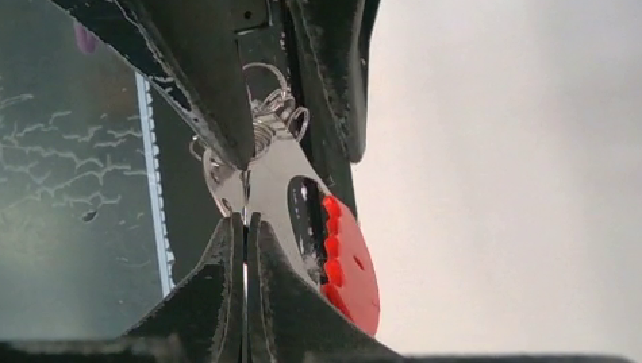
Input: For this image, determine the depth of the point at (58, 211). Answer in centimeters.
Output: approximately 48 centimeters
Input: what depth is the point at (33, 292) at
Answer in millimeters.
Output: approximately 482 millimeters
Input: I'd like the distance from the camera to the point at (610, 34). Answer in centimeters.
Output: approximately 43 centimeters
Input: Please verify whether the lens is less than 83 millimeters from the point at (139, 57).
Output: no
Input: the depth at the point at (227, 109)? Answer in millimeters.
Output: approximately 136 millimeters
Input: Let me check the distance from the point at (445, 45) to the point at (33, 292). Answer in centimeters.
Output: approximately 40 centimeters
